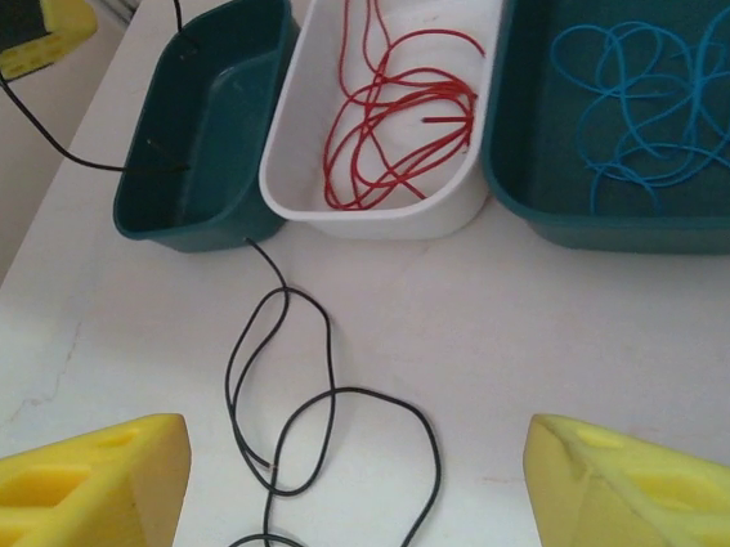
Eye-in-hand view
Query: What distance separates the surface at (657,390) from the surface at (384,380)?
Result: Around 0.155 meters
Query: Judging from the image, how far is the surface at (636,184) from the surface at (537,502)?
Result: Around 0.260 meters
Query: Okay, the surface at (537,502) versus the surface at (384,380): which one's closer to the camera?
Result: The surface at (537,502)
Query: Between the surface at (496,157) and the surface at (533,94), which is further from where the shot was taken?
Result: The surface at (533,94)
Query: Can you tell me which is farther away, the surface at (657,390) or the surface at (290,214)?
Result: The surface at (290,214)
